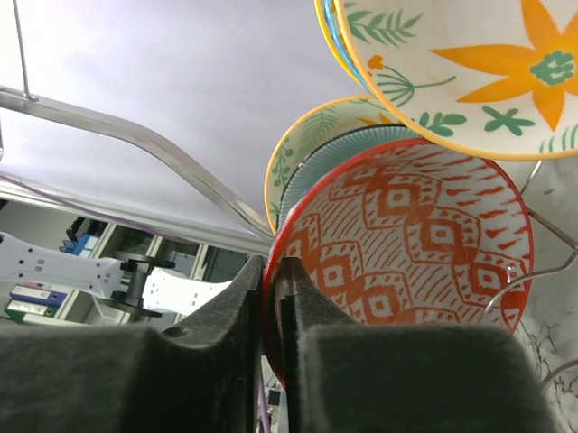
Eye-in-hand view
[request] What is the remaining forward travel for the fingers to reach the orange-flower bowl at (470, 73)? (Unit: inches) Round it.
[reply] 2 inches
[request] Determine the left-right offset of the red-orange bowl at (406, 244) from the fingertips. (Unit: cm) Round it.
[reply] Right 6 centimetres
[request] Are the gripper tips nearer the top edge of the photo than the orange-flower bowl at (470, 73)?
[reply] No
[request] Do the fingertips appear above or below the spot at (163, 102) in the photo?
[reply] Below
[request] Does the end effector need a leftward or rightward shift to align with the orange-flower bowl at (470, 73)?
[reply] Right
